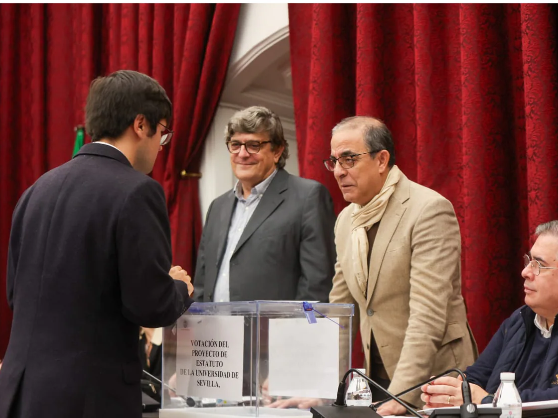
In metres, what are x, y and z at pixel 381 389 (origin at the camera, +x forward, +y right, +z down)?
(1.59, 0.21, 0.38)

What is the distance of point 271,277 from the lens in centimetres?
327

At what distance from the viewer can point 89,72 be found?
219 inches

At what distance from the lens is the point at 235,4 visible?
15.6 ft

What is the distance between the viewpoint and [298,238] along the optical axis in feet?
10.8

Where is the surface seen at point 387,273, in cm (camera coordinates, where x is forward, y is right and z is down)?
(269, 38, 23)

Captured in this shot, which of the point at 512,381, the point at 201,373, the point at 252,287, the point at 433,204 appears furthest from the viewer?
the point at 252,287

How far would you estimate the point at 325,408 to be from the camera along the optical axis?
5.53 ft

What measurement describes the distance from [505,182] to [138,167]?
1958mm

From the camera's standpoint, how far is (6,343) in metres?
5.76

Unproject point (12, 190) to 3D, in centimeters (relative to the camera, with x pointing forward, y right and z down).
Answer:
(595, -208, -14)

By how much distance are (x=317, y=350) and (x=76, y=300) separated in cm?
61

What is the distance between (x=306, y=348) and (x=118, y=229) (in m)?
0.56

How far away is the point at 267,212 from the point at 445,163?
96 cm

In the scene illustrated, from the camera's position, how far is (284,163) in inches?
137

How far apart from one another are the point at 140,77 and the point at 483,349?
2.12 meters

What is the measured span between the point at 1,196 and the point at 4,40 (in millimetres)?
1217

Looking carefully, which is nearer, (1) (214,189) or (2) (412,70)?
(2) (412,70)

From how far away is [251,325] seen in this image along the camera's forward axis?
1.93 metres

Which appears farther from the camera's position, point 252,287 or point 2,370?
point 252,287

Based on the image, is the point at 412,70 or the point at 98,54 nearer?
the point at 412,70

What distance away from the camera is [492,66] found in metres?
3.44

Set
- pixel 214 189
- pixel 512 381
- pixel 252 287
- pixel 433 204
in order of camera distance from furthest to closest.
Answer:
pixel 214 189
pixel 252 287
pixel 433 204
pixel 512 381
